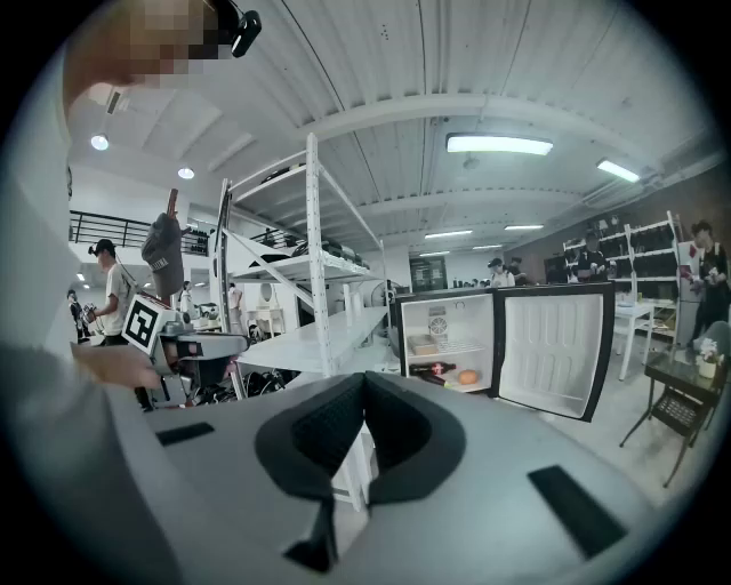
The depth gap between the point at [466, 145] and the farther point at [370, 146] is 45.2 cm.
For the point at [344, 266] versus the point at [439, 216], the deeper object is the point at [439, 216].
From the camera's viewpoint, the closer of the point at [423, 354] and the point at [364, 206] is the point at [423, 354].
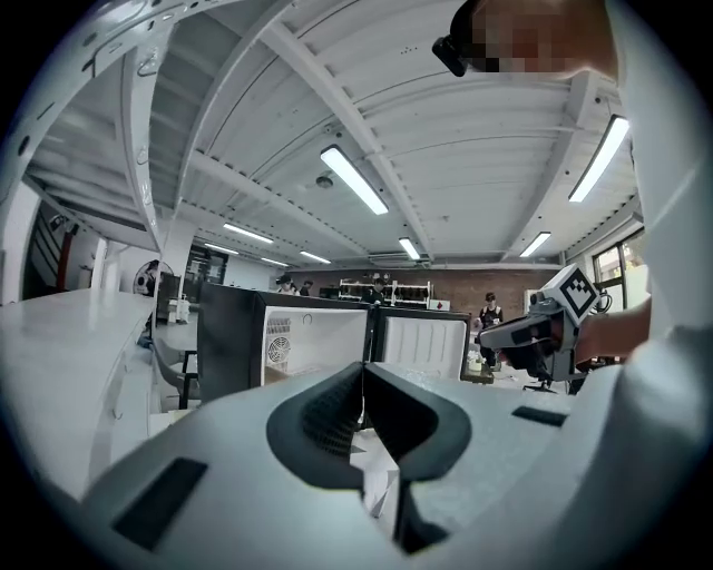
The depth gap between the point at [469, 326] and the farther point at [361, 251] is 422.4 cm.
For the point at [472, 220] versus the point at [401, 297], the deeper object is the point at [401, 297].
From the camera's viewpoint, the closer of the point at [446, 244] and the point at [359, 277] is the point at [446, 244].
